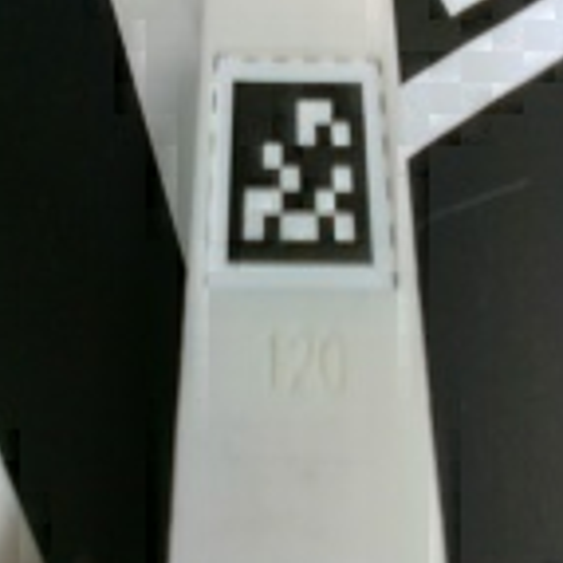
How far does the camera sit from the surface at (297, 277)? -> About 80 mm.
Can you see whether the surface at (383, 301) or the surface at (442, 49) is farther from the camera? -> The surface at (442, 49).
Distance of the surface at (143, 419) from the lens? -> About 107 mm.
